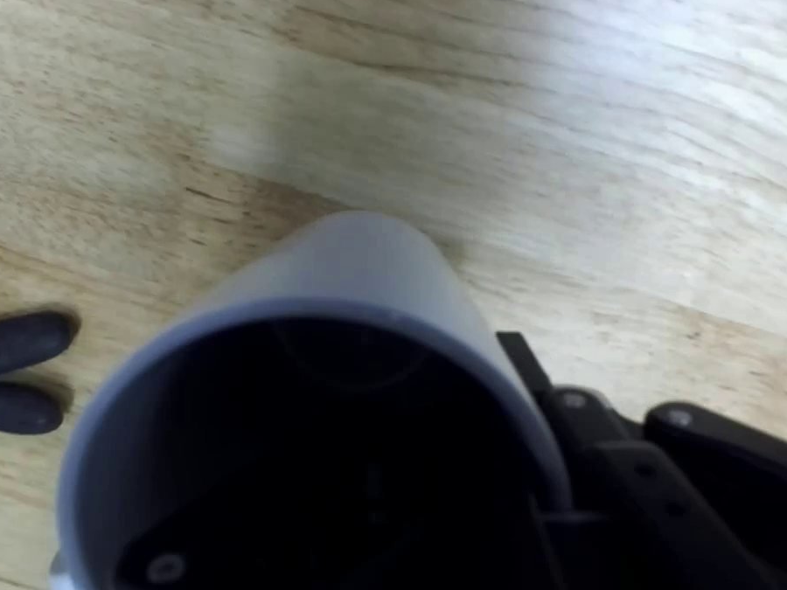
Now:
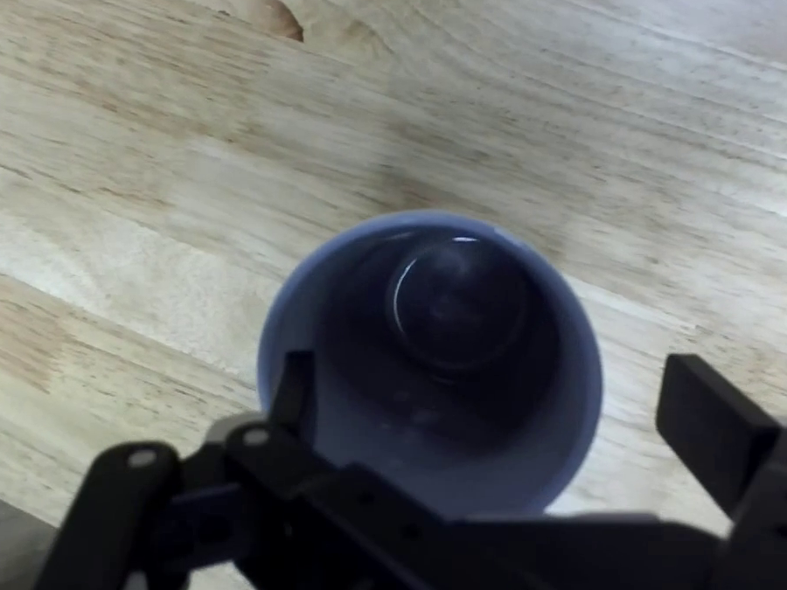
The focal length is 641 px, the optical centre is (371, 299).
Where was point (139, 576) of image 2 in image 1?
on the gripper
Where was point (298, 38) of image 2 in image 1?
hidden
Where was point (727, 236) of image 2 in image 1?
out of view
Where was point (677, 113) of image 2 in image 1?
out of view
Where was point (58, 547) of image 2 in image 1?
on the gripper
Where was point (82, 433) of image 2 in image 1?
out of view
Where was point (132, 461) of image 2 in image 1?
on the gripper
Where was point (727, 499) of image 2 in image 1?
on the gripper
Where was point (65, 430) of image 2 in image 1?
out of view
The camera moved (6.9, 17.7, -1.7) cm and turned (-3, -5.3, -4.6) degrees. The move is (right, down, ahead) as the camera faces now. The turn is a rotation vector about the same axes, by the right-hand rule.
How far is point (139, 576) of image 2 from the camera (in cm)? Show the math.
Match in image 1: it moves with the camera, so can't triangulate
Depth ≈ 8.5 cm
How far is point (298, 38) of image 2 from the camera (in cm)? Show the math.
Match in image 1: hidden, so can't triangulate
Depth ≈ 27.4 cm
